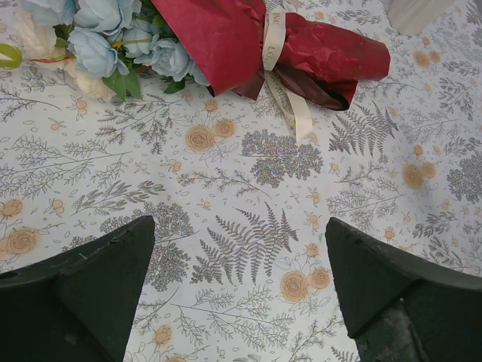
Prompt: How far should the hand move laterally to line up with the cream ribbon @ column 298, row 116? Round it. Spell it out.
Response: eight centimetres to the right

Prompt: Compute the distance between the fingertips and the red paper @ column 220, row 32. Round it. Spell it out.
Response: twenty-six centimetres

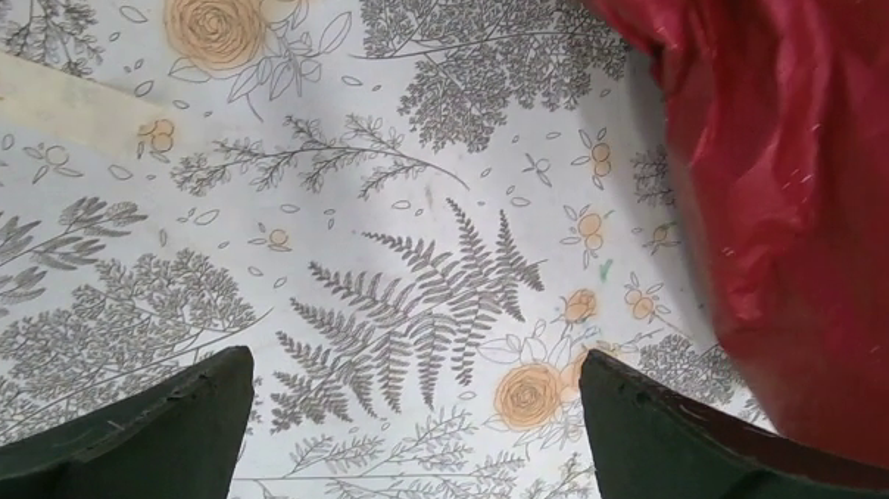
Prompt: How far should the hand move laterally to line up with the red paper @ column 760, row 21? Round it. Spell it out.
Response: twelve centimetres to the right

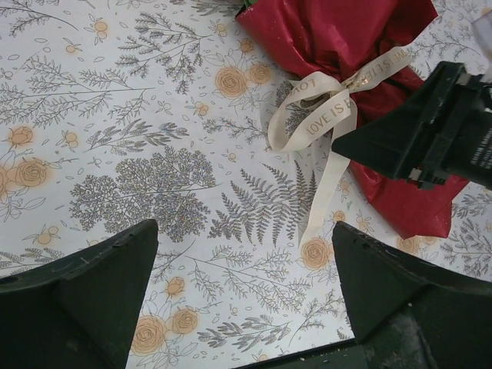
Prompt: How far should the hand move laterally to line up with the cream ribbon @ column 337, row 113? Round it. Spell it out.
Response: nine centimetres to the right

